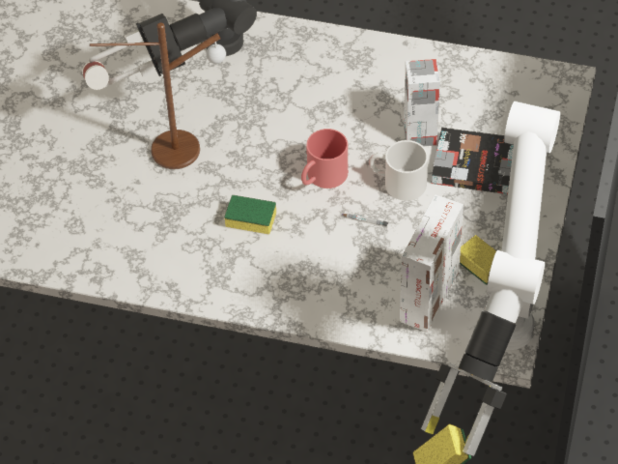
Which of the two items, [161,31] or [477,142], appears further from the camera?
[477,142]

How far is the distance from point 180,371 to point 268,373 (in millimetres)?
219

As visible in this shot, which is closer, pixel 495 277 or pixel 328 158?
pixel 495 277

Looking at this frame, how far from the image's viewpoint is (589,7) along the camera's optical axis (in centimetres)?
537.5

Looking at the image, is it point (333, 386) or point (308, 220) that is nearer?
point (308, 220)

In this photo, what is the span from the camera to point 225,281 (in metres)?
3.797

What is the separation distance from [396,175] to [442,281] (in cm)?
28.3

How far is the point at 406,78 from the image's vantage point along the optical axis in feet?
12.775

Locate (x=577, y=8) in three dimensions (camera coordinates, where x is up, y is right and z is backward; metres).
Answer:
(0.634, 0.763, -5.374)

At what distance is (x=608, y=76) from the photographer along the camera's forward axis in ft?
17.103

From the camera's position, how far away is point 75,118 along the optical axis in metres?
4.070

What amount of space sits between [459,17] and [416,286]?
74.86 inches

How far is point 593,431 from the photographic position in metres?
4.525

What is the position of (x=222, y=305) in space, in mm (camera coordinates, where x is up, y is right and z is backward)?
(-147, -172, -3762)

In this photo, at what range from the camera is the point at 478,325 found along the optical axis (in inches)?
123.04

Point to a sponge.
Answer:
[443,448]

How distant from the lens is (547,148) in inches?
126.59

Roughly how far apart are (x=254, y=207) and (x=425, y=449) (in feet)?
2.896
